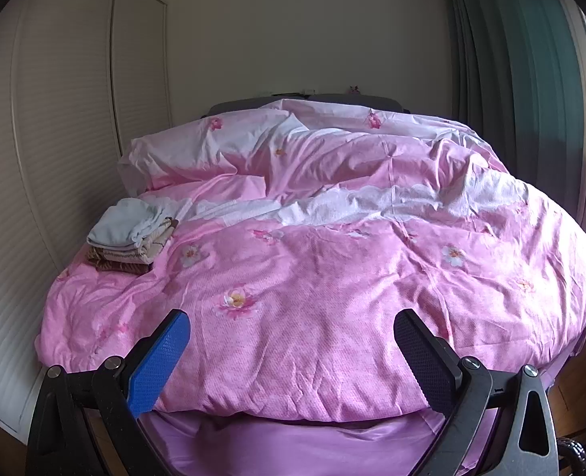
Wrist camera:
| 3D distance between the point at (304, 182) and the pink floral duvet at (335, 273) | 400 mm |
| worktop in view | NO |
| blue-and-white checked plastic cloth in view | NO |
